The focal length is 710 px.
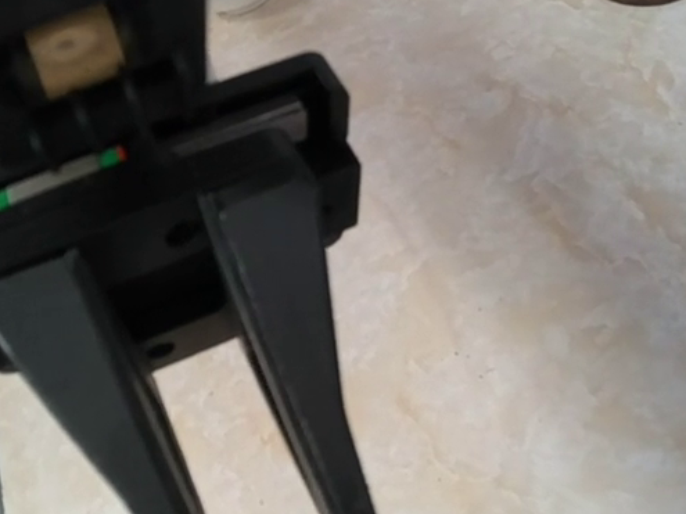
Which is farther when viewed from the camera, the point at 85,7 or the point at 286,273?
the point at 286,273

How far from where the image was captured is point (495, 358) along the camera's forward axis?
0.365 metres

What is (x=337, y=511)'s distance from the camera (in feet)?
0.385

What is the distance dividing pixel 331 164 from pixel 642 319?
25.7 cm

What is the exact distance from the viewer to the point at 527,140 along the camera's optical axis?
0.439 meters

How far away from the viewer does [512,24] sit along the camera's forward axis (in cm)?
50.3

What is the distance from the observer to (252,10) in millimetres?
614

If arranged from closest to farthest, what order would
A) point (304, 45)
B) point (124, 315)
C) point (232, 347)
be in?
point (124, 315), point (232, 347), point (304, 45)

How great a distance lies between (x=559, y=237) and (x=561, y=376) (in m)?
0.085

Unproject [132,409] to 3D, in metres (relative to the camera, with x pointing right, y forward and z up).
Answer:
(-0.036, 0.117, -0.026)

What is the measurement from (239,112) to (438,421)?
25.1 centimetres

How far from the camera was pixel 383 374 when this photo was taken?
379 mm

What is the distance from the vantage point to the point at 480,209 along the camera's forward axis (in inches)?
16.53

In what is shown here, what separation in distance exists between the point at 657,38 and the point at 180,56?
1.484 ft

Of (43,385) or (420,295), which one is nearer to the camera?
(43,385)

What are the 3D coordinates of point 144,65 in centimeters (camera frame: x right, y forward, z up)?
(-2.6, 8.9, 2.5)

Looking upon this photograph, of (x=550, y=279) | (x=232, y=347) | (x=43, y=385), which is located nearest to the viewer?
(x=43, y=385)

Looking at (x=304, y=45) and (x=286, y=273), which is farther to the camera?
(x=304, y=45)

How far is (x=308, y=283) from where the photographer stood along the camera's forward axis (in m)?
0.126

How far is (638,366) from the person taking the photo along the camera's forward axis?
339 mm

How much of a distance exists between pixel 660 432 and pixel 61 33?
0.325 metres

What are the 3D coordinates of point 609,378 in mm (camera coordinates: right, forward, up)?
(132, 340, -61)

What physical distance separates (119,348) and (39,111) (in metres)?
0.050
